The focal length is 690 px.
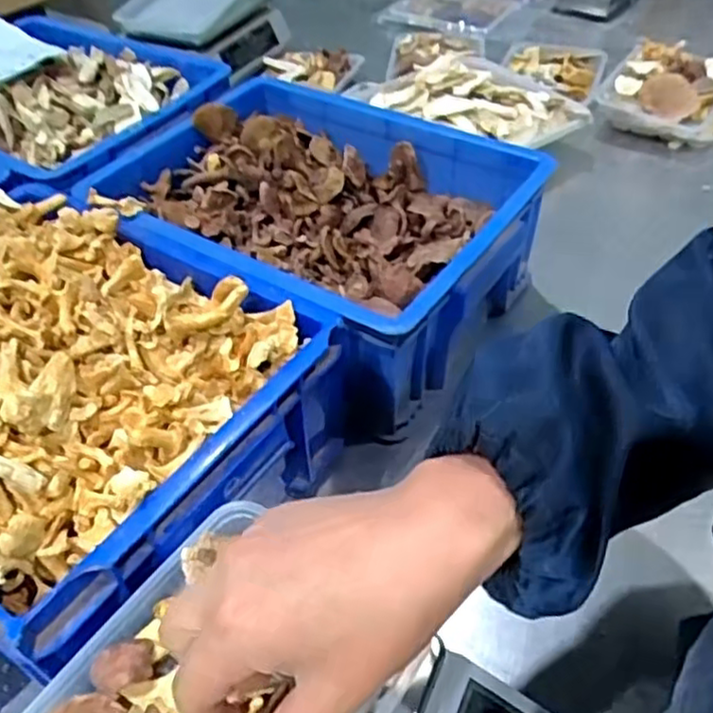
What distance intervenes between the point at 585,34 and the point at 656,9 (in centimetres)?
27.6

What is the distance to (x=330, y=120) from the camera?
2.308 feet

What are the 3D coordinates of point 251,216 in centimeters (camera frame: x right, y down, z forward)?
(-10.0, -13.3, 65.4)

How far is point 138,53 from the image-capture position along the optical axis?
2.751ft

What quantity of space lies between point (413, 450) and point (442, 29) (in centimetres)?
90.1

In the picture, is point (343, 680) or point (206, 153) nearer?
point (343, 680)

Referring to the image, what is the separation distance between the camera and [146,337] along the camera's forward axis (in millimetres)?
458

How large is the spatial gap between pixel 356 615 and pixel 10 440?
253 millimetres

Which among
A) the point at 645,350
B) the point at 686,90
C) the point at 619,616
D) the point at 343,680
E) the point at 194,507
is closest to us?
the point at 343,680

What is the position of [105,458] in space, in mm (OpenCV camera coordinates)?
(-140, 57, 385)

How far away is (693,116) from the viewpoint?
2.673ft

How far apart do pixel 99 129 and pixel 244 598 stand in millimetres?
667

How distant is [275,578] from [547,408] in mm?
114

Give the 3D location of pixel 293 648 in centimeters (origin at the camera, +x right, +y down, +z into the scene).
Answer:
(-2.1, 9.8, 23.3)

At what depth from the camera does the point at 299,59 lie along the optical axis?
3.590 ft

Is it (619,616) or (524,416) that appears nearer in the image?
(524,416)

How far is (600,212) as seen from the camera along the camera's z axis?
759 mm

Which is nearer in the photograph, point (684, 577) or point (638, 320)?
point (638, 320)

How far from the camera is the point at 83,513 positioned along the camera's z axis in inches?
14.63

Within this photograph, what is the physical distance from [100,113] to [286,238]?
320 mm

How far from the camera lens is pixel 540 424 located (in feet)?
0.814

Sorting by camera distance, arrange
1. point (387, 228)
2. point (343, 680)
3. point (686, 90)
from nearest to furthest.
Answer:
point (343, 680) → point (387, 228) → point (686, 90)

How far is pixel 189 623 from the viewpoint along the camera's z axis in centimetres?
26.0
